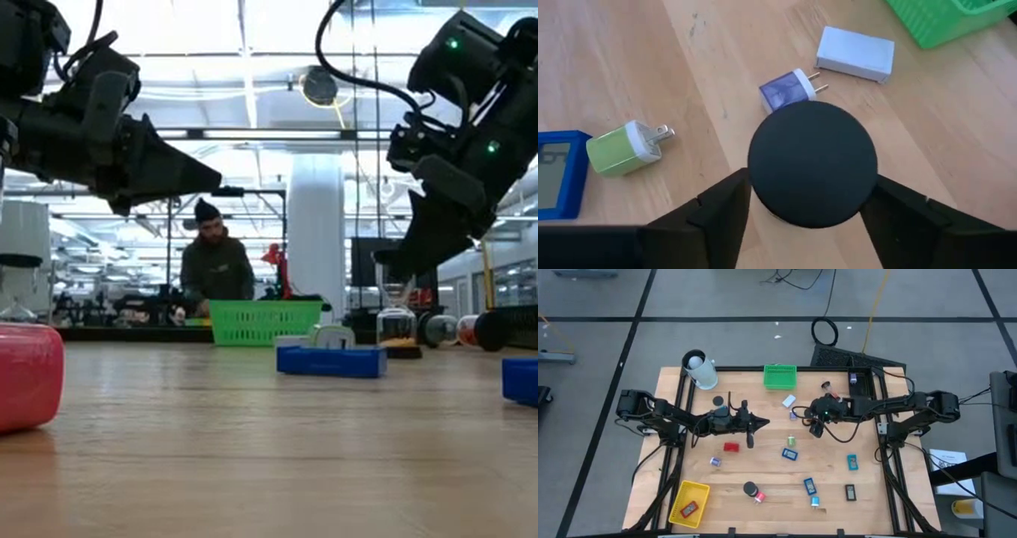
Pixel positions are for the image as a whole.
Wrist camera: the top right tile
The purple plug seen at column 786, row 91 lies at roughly 17.4 cm from the camera.
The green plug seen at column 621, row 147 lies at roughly 15.9 cm from the camera.
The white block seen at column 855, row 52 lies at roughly 20.0 cm from the camera.
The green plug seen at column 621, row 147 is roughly 3.1 cm across.
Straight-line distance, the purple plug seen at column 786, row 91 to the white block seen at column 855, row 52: 7.3 cm.
